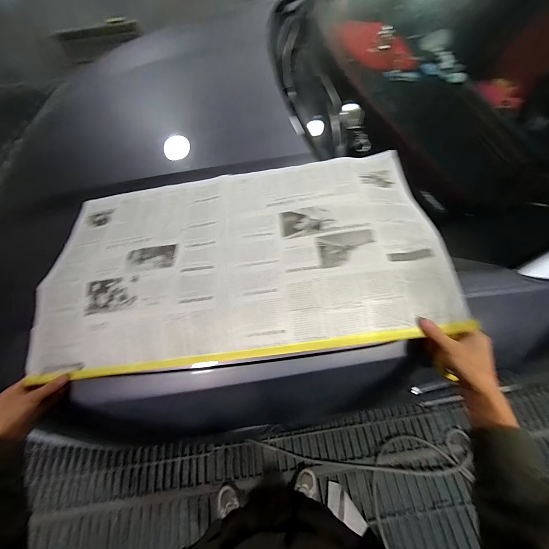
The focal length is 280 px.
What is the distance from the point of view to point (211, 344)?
1.602ft

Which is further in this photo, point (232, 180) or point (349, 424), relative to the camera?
point (349, 424)

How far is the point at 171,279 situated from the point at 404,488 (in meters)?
1.339

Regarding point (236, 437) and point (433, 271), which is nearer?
point (433, 271)

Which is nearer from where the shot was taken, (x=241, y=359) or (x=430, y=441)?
(x=241, y=359)

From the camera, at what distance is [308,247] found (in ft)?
1.713

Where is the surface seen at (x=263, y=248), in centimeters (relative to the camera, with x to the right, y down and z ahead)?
(-2.1, -5.1, 53.5)

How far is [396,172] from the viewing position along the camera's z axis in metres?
0.613

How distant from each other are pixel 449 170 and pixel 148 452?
1.543 metres

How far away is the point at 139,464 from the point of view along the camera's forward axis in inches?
48.12

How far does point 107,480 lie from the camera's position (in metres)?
1.189

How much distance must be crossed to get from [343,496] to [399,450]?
0.318 metres

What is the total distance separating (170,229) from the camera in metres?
0.603

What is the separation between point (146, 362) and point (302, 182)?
1.607 ft

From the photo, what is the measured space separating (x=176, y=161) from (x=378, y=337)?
6.749 feet

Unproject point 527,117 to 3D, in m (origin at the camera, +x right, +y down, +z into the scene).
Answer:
(0.759, -0.471, 0.831)

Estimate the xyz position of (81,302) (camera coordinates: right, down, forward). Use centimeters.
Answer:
(-36.4, 5.2, 52.1)

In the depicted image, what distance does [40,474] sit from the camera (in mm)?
1209

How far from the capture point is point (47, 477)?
3.960ft

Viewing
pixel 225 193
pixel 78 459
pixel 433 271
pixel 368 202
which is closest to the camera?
pixel 433 271

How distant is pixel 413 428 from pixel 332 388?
1.031m

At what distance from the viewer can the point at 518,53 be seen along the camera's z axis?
4.230ft

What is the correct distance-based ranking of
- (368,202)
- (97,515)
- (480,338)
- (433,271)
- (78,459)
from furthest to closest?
(78,459) > (97,515) > (368,202) > (433,271) > (480,338)
